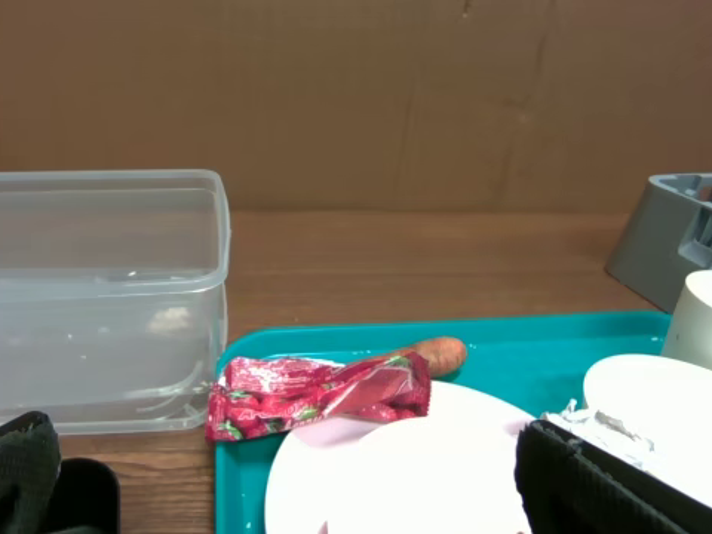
The straight-line distance between the gripper tips and the red crinkled wrapper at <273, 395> is 19 centimeters.
Pointing the fingers straight at the white plate at <303, 499> calls for a shift of 1 centimeter to the right and 15 centimeters down.
Along the gripper's pointing direction, the white plate at <303, 499> lies ahead of the fingertips by 10 centimeters.
